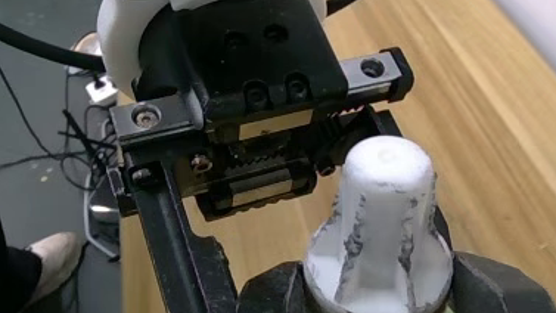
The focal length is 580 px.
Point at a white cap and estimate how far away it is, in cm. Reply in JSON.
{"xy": [378, 267], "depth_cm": 9.0}
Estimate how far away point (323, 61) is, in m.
0.137
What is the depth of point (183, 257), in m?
0.125
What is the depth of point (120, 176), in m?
0.144
